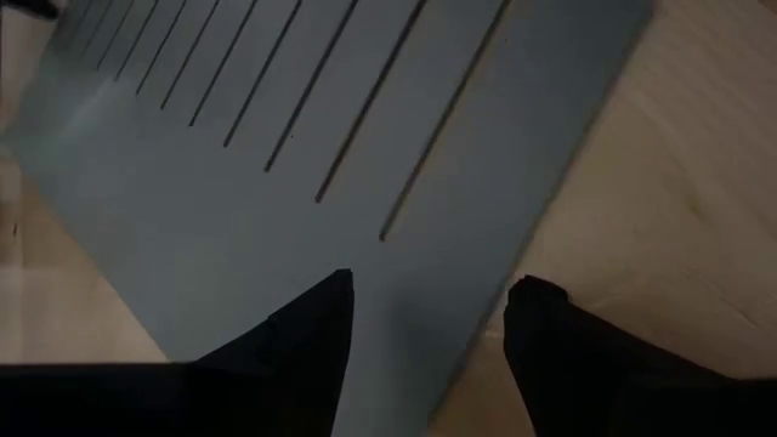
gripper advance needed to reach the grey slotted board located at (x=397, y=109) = 5 cm.
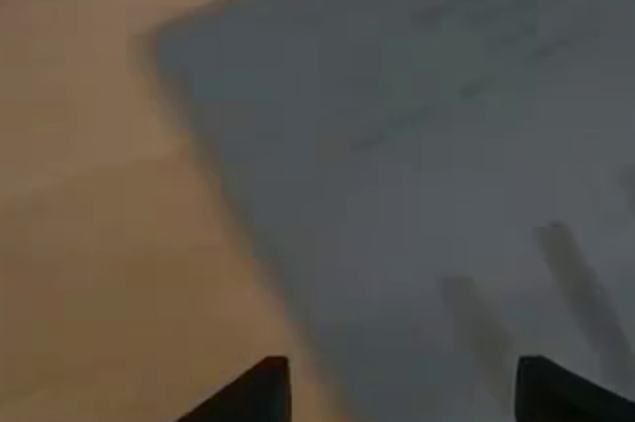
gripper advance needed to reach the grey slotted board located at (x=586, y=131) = 10 cm.
